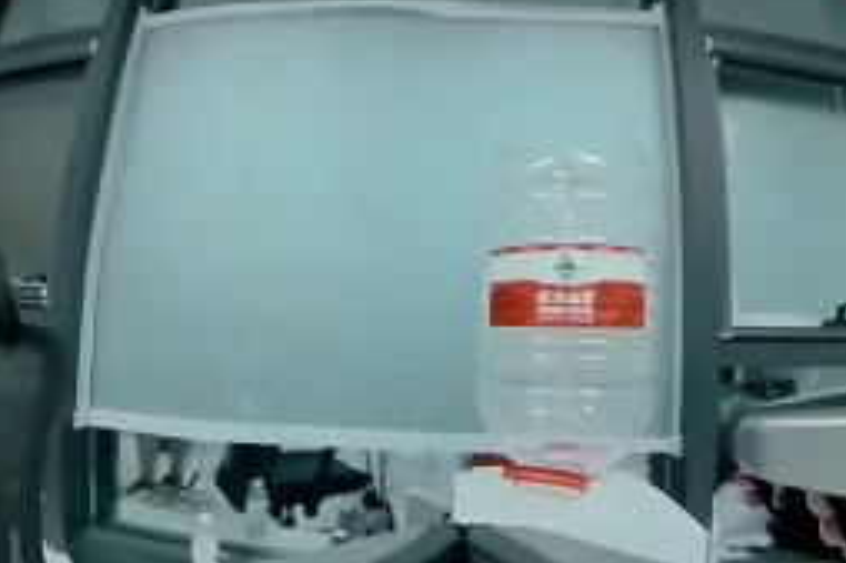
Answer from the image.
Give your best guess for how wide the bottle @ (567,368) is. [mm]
About 203 mm.
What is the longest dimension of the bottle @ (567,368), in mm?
About 403 mm.
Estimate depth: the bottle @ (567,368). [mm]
About 569 mm.
